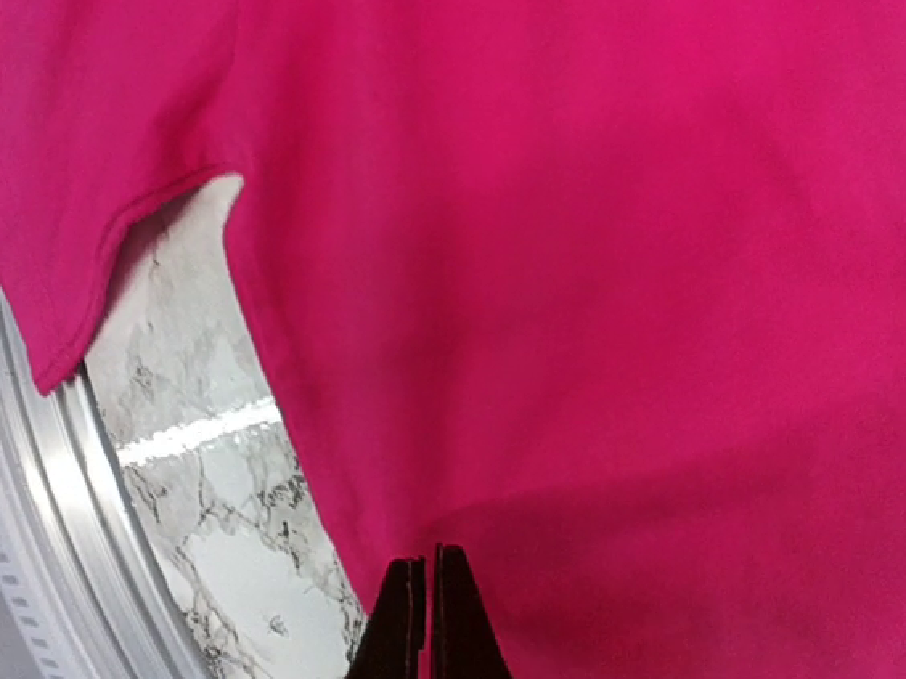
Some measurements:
Operator: Would moving the gripper rightward in the image take it from the sleeve seen at (87,100) toward the clothing seen at (580,225)?
Options: no | yes
Robot: yes
Operator: If a line-scan sensor read this frame column by column starting from the right edge, which would it capture first, the clothing seen at (580,225) or the sleeve seen at (87,100)?
Options: the clothing | the sleeve
Robot: the clothing
